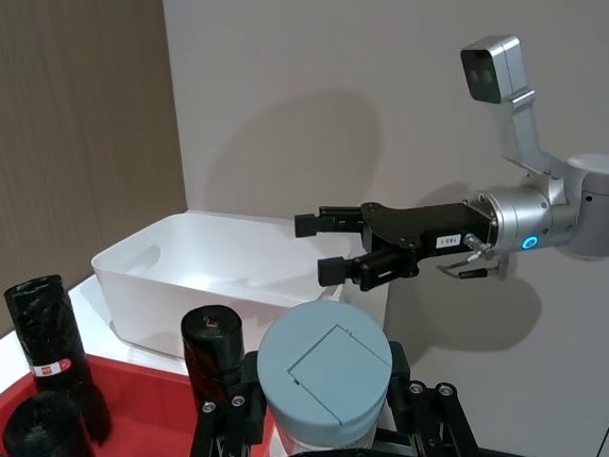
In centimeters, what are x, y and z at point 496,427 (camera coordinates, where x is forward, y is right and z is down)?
(106.8, 49.5, 51.3)

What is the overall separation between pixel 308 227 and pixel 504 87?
0.180 metres

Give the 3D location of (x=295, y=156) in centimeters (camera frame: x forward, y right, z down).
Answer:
(88.6, -1.8, -15.2)

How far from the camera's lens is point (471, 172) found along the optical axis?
82.2 centimetres

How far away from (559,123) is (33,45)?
2.821ft

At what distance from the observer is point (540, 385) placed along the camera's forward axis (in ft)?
3.260

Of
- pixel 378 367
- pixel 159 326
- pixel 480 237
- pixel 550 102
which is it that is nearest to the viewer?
pixel 378 367

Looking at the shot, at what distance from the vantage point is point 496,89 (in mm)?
290

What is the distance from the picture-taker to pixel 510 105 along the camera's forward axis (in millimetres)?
296

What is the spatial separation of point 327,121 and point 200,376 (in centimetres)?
64.0

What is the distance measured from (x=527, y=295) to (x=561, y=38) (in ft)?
1.719

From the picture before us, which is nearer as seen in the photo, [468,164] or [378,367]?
[378,367]

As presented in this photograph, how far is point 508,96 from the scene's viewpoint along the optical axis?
0.290 m

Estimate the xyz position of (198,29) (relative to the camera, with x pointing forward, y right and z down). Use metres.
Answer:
(0.835, -0.214, -0.400)

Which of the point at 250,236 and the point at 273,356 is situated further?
the point at 250,236

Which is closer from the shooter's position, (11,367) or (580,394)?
(11,367)

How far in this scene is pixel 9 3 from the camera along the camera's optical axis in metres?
0.525

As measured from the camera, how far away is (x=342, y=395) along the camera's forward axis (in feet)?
0.496

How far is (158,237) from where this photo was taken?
0.625m

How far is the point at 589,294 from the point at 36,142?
106.6 centimetres

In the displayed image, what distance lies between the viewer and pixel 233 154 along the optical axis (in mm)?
917

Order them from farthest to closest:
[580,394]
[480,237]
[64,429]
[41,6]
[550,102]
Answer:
[580,394]
[550,102]
[41,6]
[480,237]
[64,429]

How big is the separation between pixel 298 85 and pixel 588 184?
0.609 m
